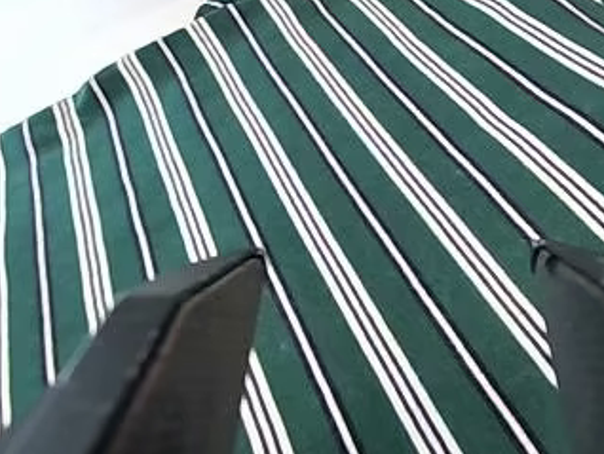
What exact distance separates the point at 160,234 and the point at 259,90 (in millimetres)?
80

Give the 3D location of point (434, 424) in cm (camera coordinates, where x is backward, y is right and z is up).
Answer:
(-15.4, 3.5, -5.3)

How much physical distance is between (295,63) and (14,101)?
0.567ft

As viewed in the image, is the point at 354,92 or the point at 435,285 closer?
the point at 435,285

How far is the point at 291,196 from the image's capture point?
22.6cm

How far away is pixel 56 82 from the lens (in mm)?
350

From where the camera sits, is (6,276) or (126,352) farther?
(6,276)

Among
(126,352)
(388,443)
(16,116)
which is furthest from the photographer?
(16,116)

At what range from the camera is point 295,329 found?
191 millimetres

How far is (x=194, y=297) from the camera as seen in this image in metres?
0.081

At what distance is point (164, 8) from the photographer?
13.82 inches

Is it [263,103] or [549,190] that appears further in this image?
[263,103]

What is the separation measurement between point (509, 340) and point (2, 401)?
176 millimetres

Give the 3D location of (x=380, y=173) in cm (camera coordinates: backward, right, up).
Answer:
(-21.3, 2.9, 2.0)

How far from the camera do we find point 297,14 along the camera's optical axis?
0.985 ft

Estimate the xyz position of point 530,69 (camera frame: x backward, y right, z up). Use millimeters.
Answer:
(-211, 89, 62)

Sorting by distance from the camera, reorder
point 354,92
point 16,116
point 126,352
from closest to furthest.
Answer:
point 126,352 < point 354,92 < point 16,116

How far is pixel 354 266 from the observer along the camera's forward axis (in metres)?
0.195

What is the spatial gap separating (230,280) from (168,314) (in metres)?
0.014

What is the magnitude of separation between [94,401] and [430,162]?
0.161 metres

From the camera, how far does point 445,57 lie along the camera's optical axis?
0.782ft

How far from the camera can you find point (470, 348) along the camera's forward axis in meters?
0.162

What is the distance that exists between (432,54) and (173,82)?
132 millimetres
